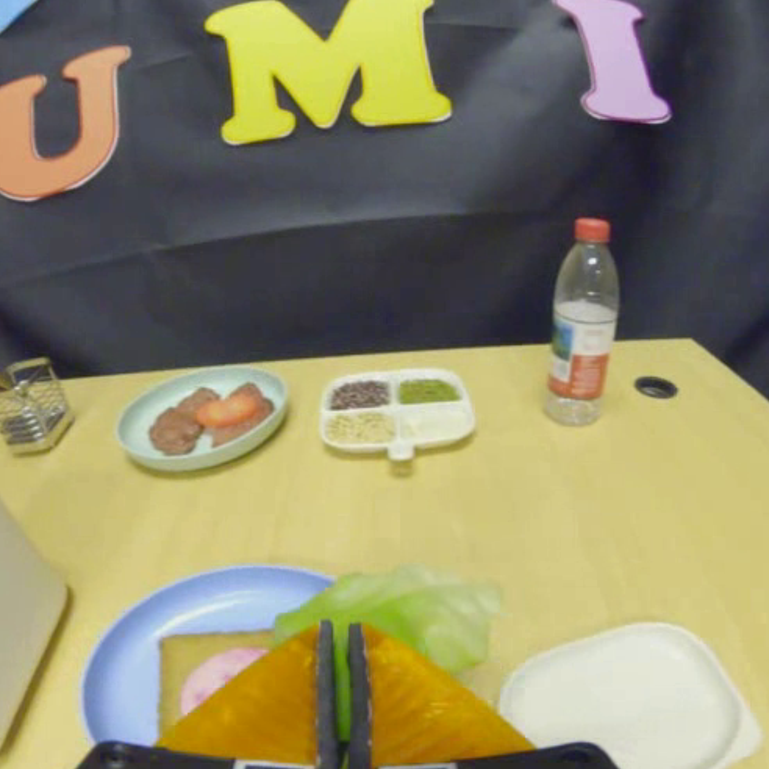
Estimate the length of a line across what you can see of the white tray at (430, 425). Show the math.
Physical size ≈ 16.2 cm
Edges: (319, 414), (474, 414)
Apparent size = 474 − 319 = 155 px
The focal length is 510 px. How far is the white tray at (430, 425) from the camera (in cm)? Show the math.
Distance from the camera = focal length × physical size ÷ apparent size = 510 × 16.2 ÷ 155 = 53.3 cm
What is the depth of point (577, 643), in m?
0.261
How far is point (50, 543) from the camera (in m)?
0.387
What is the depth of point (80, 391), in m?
0.692
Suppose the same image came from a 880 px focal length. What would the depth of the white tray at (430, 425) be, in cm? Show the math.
Distance from the camera = focal length × physical size ÷ apparent size = 880 × 16.2 ÷ 155 = 92.0 cm
